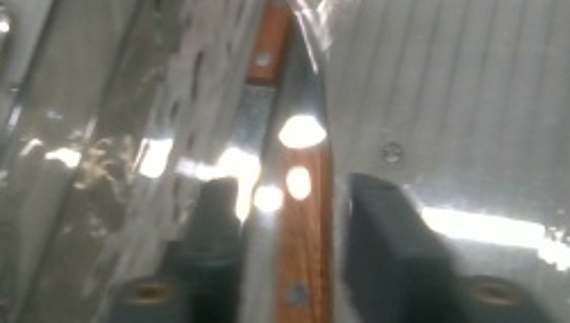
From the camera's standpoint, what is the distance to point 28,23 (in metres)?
0.245

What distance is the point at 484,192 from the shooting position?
184 millimetres

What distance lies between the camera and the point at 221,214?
8.9cm

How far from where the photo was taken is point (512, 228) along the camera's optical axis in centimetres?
17.8

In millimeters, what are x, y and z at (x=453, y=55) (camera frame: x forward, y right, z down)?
(203, 67, -42)

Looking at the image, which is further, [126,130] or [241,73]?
[241,73]

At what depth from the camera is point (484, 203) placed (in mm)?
183

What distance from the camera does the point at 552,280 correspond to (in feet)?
0.561

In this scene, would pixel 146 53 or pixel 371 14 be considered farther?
pixel 371 14

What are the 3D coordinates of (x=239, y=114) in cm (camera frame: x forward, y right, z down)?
(20.7, -1.9, -1.9)

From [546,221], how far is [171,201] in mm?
133

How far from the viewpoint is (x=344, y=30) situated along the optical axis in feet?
0.701

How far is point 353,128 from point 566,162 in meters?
0.077

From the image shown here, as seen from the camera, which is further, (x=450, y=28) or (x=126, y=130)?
(x=450, y=28)

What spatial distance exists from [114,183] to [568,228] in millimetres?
153

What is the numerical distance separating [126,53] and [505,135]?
0.138 metres

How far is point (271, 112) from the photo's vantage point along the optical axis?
0.204 meters
